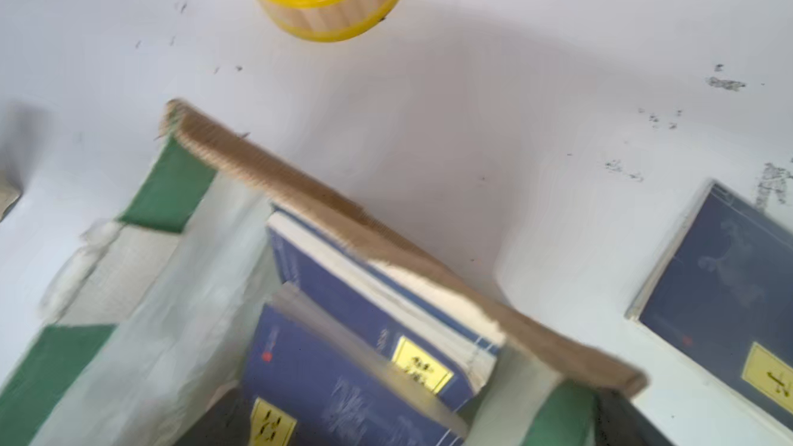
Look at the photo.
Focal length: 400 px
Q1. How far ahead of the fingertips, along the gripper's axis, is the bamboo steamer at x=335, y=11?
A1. 32.9 centimeters ahead.

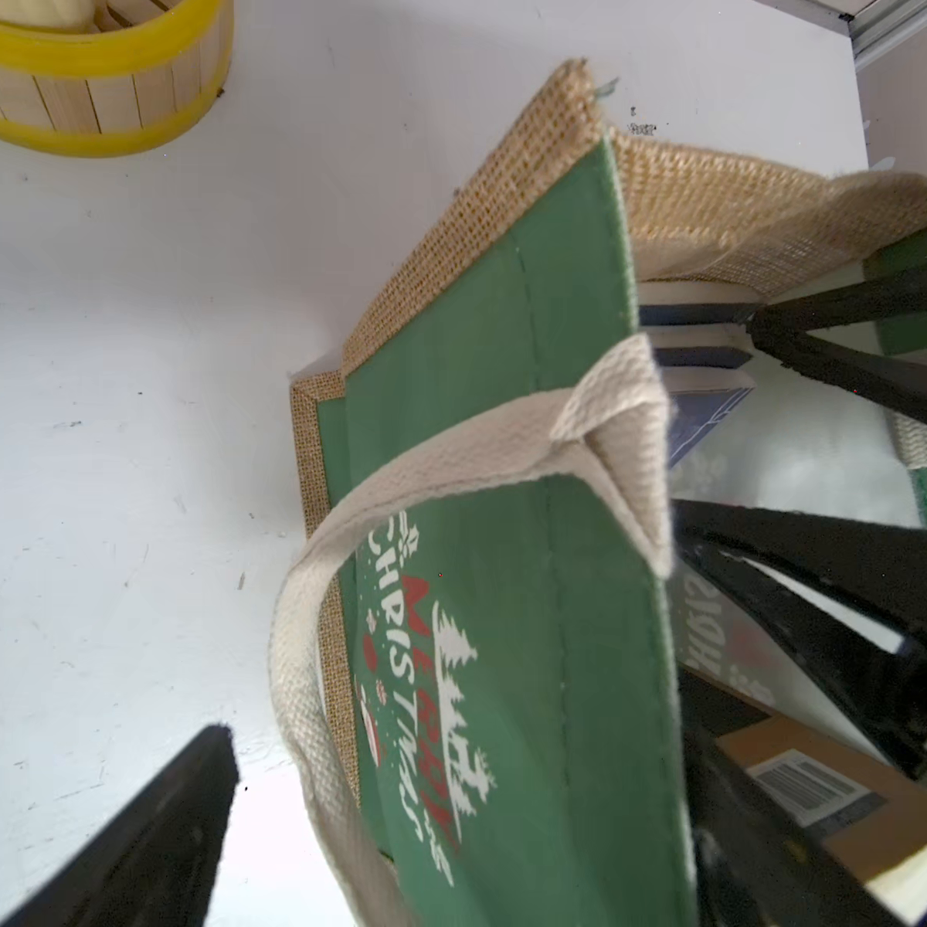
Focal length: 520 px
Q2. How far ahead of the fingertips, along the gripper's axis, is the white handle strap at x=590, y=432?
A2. 1.6 centimeters ahead.

